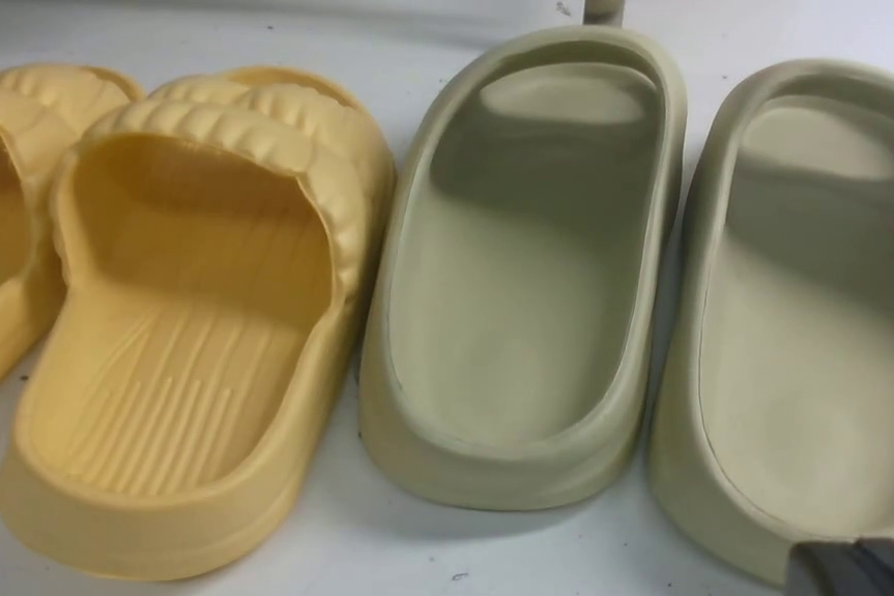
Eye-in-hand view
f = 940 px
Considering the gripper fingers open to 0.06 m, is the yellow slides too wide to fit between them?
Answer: Yes
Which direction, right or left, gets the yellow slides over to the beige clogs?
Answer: Right
